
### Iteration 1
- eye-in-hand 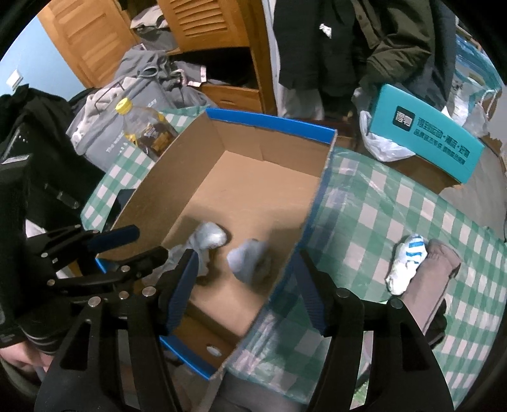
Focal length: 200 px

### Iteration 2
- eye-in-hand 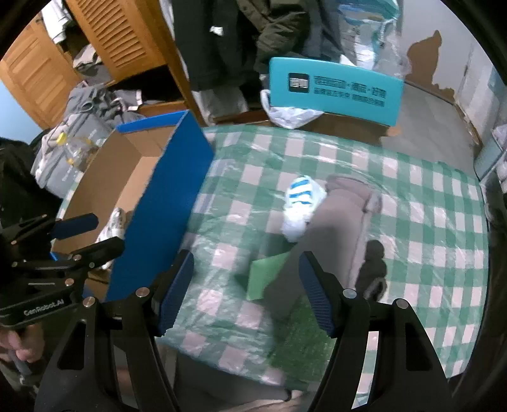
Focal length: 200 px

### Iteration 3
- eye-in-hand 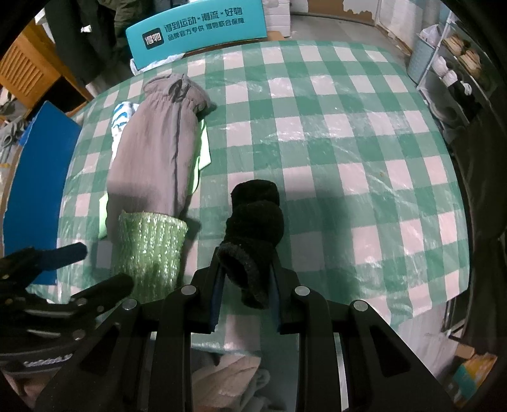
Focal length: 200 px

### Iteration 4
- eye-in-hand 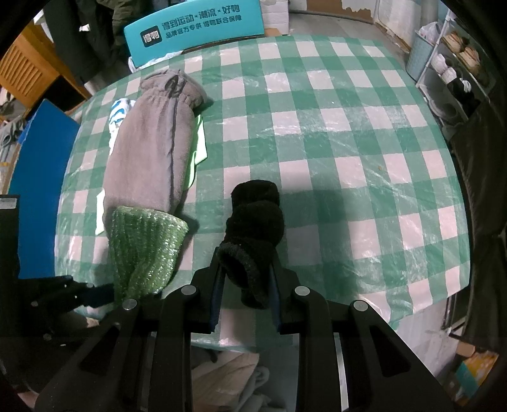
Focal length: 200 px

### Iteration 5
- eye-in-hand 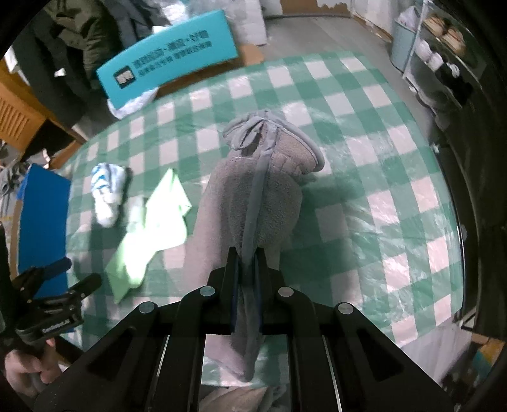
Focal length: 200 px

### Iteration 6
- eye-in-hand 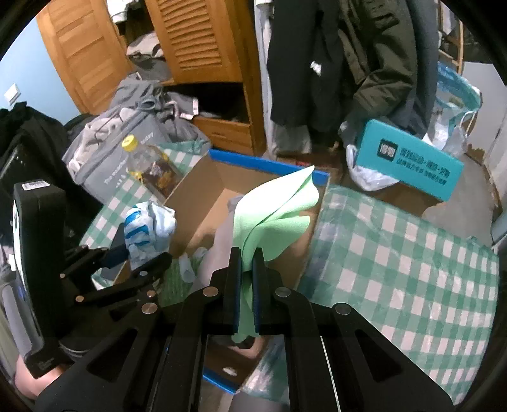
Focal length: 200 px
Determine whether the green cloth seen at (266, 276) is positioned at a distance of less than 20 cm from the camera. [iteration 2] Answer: no
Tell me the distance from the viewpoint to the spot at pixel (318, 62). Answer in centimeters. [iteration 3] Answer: ~21.9 cm
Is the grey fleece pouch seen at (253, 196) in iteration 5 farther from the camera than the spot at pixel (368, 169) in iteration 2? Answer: no
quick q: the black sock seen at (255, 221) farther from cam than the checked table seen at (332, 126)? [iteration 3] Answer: no
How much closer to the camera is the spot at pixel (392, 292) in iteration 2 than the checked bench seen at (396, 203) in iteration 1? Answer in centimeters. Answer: 5.7 cm
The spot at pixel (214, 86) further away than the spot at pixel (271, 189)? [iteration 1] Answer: yes
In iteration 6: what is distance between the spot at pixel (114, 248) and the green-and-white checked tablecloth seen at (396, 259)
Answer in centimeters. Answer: ~43.7 cm
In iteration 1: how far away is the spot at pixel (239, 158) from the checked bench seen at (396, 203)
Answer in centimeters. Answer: ~30.7 cm
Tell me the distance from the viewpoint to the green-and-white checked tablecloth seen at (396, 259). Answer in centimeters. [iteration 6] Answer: ~27.8 cm
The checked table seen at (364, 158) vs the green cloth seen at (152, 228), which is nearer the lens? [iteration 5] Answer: the checked table
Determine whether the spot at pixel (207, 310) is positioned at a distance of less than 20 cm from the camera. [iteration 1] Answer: no
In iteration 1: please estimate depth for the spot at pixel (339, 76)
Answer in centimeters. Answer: ~39.1 cm
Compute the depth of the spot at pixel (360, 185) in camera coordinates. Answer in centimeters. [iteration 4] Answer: ~17.1 cm
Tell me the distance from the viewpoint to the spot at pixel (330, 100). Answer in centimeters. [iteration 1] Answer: ~68.0 cm
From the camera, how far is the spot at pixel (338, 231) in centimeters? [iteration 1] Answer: ~26.1 cm
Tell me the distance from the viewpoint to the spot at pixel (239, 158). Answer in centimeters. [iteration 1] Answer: ~37.8 cm
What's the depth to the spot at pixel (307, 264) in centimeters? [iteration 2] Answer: ~9.9 cm
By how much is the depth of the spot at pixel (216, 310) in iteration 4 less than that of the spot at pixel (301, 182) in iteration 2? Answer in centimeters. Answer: 17.7 cm
